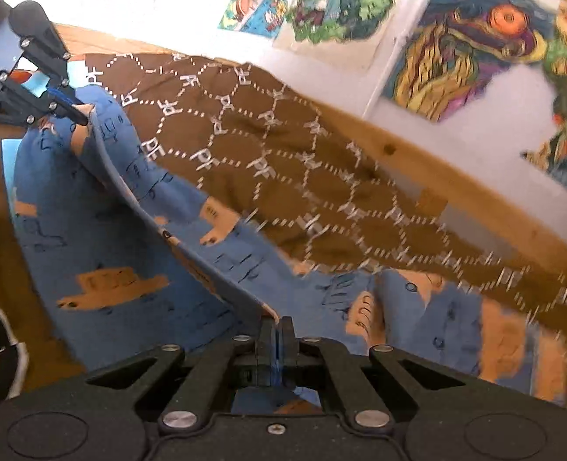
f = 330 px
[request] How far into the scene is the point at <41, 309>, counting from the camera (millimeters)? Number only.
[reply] 175
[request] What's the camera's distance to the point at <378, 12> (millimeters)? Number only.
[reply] 551
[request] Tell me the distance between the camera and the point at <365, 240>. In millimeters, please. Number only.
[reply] 407
